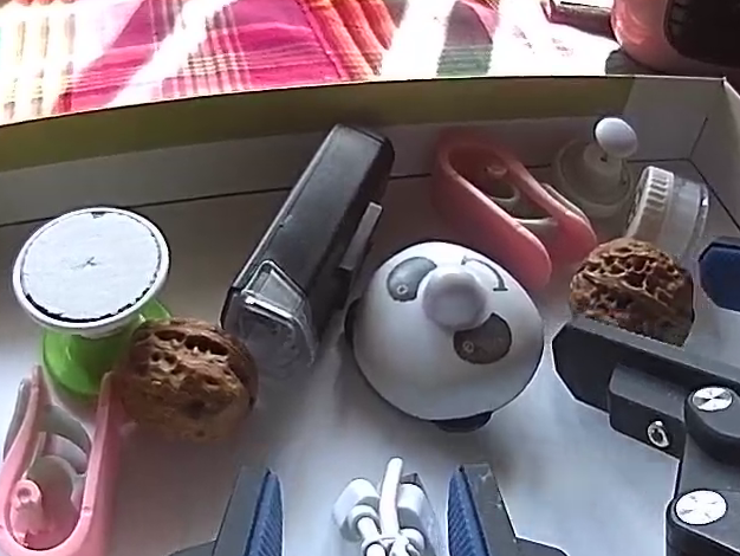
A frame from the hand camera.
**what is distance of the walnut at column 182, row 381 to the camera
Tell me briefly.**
The depth of the walnut at column 182, row 381 is 137 millimetres.

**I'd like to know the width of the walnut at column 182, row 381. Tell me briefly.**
The real width of the walnut at column 182, row 381 is roughly 28 millimetres.

